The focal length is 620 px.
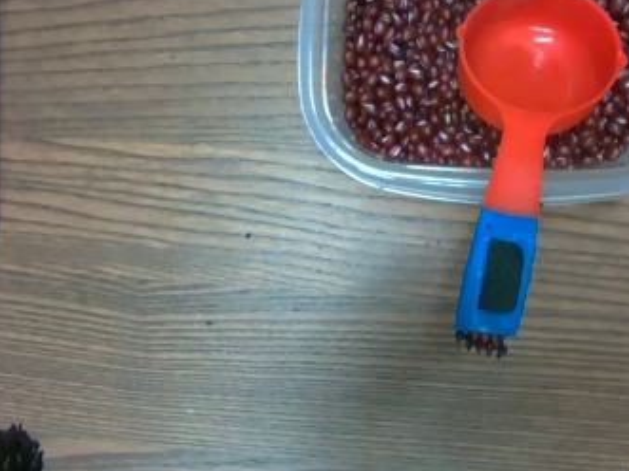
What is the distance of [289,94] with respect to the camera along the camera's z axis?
0.317 meters

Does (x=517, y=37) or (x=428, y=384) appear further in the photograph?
(x=428, y=384)

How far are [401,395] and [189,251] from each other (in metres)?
0.134

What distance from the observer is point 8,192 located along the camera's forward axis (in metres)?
0.342

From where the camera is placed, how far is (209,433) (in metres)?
0.331

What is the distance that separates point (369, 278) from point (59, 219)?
17.0 centimetres

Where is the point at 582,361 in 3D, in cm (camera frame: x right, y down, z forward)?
(13.3, 6.3, 30.0)

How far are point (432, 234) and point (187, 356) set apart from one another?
0.144m

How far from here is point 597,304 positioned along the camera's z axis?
29.8 cm

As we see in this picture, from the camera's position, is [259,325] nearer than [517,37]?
No

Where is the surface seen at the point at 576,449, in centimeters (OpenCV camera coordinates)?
(13.2, 10.7, 30.2)

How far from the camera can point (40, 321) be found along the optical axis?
342mm

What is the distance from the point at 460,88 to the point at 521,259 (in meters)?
0.081

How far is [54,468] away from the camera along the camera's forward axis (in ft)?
1.131

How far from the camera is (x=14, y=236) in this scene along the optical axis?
343 millimetres

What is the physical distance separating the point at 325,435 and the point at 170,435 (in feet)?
0.277

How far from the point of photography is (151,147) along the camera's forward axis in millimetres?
329

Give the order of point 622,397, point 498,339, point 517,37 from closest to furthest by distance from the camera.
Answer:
point 498,339
point 517,37
point 622,397

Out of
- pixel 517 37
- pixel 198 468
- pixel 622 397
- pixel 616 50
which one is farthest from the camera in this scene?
pixel 198 468

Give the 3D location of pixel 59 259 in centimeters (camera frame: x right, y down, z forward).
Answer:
(-13.7, 1.3, 33.9)

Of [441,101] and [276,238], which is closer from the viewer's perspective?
[441,101]

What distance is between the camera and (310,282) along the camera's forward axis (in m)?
0.319

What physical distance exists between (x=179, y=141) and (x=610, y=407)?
258 mm
